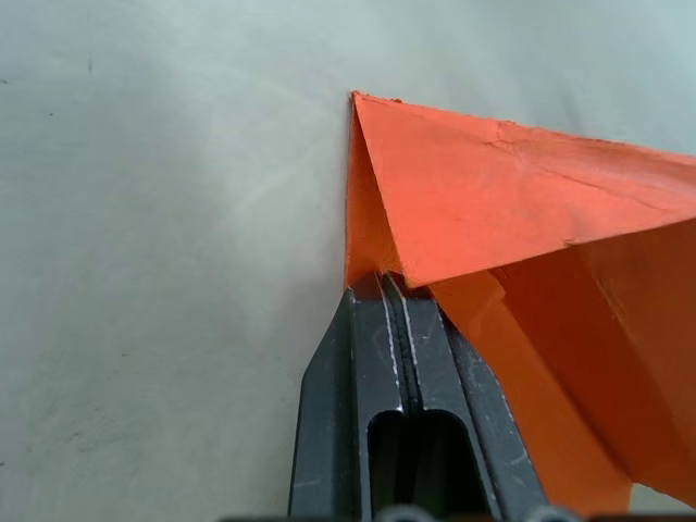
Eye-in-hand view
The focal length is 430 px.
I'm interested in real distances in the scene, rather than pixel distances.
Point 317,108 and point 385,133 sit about 2.0 centimetres from each other.
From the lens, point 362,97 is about 12.7 centimetres away.
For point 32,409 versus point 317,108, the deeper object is point 317,108.
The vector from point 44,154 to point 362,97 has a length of 8.3 centimetres.
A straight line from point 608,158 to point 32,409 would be 14.8 centimetres long.
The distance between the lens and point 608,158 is 12.4 centimetres.
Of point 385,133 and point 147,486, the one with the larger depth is point 385,133.
